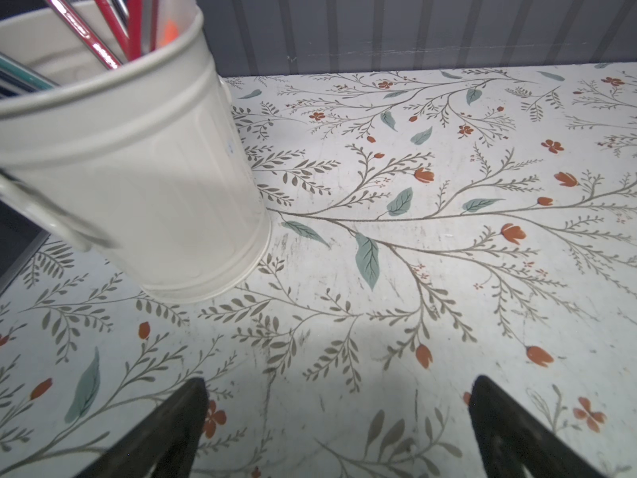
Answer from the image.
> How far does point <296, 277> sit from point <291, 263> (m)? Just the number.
0.011
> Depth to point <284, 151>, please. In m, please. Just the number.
0.247
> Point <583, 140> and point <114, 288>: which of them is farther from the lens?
point <583, 140>
